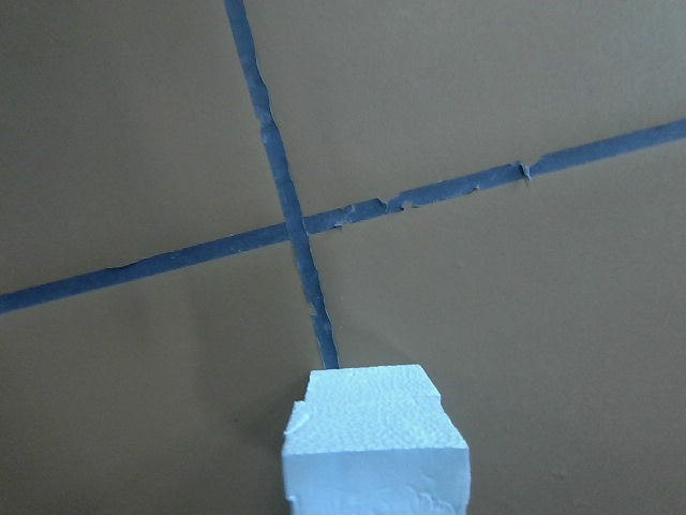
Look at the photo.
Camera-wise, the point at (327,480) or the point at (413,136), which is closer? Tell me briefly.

The point at (327,480) is closest.

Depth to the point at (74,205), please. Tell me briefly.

It's roughly 10.7 inches from the lens.

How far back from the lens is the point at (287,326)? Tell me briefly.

Its depth is about 10.7 inches.

